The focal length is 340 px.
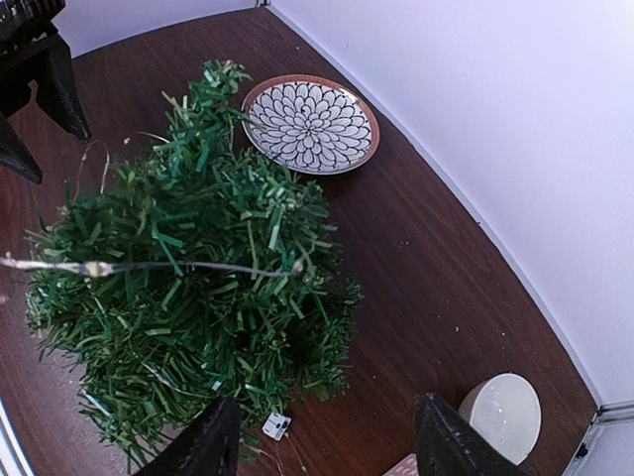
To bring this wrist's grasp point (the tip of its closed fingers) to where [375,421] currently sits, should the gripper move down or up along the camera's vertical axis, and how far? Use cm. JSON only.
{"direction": "down", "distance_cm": 15.6}

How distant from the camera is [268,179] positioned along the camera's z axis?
0.382 ft

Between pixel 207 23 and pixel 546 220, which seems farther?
pixel 207 23

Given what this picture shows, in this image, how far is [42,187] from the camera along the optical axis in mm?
355

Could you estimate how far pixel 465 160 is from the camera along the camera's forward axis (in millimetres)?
517

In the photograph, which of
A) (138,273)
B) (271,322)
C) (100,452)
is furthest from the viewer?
(100,452)

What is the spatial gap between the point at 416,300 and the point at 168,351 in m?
0.354

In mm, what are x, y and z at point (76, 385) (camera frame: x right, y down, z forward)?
(-266, 162, 272)

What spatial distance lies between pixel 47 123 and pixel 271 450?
0.577 m

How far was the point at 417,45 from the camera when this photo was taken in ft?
1.564

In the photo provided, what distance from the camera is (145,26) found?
0.555 metres

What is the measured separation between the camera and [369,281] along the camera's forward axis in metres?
0.415

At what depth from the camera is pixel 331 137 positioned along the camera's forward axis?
497 millimetres

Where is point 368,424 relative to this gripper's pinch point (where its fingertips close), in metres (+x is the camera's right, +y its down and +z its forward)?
(0.050, 0.157, 0.241)

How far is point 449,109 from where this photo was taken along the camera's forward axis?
1.624 feet

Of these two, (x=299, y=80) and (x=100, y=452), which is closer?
(x=100, y=452)

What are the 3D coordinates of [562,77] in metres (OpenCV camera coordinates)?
(0.308, -0.202, 0.322)

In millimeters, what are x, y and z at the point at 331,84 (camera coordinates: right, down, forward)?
(15, -249, 519)

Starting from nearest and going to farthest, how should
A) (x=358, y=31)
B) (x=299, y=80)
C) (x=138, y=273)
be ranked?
(x=138, y=273), (x=299, y=80), (x=358, y=31)

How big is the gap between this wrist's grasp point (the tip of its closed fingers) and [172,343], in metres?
0.063

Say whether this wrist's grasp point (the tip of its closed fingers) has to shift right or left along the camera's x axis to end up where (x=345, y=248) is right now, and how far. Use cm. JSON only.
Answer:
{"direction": "right", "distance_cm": 2.8}

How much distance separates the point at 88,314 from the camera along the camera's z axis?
107 mm

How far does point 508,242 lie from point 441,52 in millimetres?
331

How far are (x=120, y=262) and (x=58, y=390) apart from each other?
322mm

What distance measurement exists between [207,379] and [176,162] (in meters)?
0.087

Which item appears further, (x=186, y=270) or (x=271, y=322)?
(x=271, y=322)

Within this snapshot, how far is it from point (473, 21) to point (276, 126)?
33.4cm
